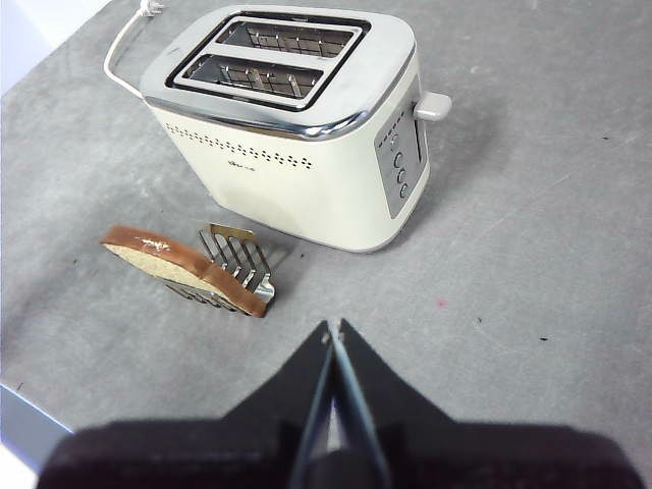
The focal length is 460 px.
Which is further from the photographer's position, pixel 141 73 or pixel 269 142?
pixel 141 73

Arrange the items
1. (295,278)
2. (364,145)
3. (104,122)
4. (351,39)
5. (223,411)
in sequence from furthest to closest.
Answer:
1. (104,122)
2. (295,278)
3. (223,411)
4. (351,39)
5. (364,145)

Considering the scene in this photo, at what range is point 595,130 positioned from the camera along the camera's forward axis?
50.2 centimetres

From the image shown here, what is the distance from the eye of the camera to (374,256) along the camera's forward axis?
0.48m

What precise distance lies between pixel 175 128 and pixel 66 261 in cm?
27.6

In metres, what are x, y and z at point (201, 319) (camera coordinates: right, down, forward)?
(-0.140, 0.081, 0.485)

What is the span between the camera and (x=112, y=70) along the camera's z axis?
82.7cm

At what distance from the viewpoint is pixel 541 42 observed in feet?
1.99

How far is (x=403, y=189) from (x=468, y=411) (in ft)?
0.66

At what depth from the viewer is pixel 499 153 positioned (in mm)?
517

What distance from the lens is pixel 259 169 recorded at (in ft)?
1.35

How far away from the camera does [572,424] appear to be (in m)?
0.35

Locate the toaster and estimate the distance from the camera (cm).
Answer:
[305,163], 36.8 cm

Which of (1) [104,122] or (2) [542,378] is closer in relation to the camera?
(2) [542,378]

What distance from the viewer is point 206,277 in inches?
14.78

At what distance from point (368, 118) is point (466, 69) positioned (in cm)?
33.5

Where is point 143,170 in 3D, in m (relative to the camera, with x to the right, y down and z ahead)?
(-0.270, -0.102, 0.651)

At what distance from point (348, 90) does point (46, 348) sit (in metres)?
0.44
